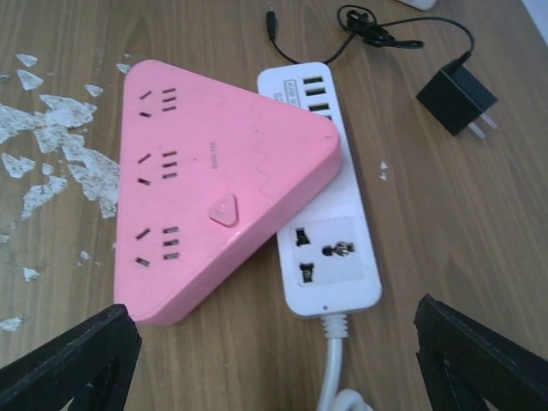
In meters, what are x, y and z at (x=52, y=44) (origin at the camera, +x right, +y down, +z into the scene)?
(-0.153, -0.111, 0.227)

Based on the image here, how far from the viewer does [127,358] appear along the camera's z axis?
8.9cm

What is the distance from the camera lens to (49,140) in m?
0.201

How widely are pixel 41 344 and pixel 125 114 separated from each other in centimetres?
12.5

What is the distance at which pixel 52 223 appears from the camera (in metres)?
0.183

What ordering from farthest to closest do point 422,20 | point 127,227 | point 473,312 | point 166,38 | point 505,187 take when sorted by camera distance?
point 422,20
point 505,187
point 166,38
point 473,312
point 127,227

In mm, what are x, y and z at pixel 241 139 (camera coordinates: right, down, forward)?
(-17, -34, 170)

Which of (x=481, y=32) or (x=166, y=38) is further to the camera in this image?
(x=481, y=32)

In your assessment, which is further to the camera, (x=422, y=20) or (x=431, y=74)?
(x=422, y=20)

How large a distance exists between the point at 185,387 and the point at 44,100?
19.3cm

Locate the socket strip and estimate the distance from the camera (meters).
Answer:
(330, 240), 0.178 meters

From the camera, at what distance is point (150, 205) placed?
0.165 metres

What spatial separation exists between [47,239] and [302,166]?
14.3cm

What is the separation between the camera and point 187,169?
0.553 ft

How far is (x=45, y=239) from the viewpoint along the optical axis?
17.9 cm

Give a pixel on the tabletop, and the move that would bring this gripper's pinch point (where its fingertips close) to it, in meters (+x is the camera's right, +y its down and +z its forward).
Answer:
[445,223], offset (0.126, -0.021, 0.152)

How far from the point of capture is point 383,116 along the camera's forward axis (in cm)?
27.4

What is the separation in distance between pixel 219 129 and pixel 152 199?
49mm

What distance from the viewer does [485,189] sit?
0.887 feet
